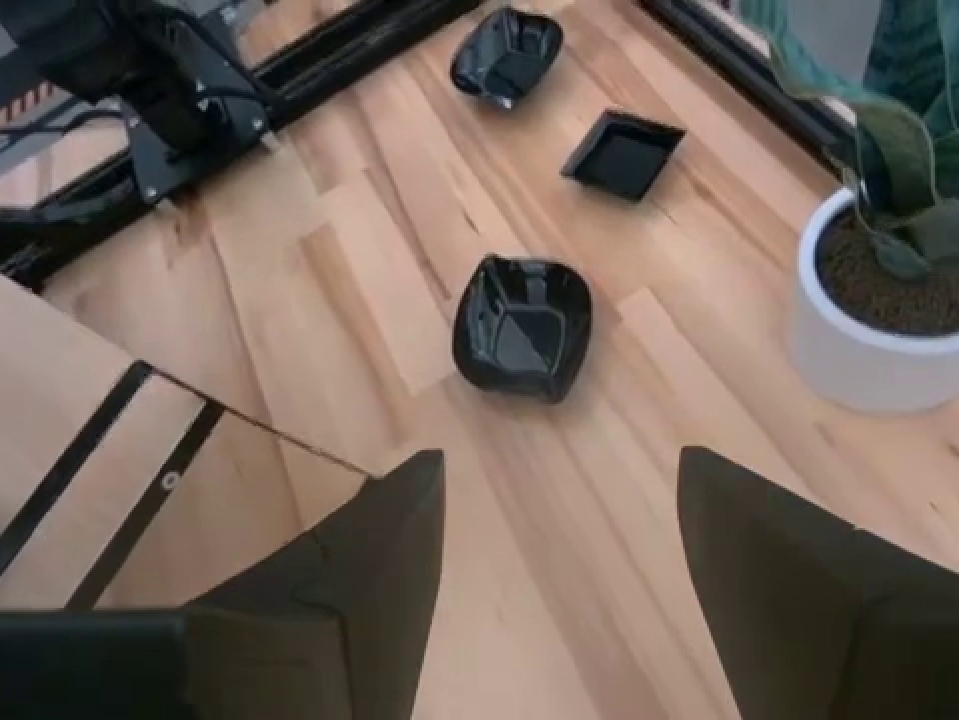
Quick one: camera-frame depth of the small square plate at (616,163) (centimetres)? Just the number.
43.6
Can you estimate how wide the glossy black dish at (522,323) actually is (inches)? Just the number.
3.1
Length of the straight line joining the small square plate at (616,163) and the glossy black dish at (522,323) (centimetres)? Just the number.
14.4
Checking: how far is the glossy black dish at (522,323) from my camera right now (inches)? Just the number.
14.7
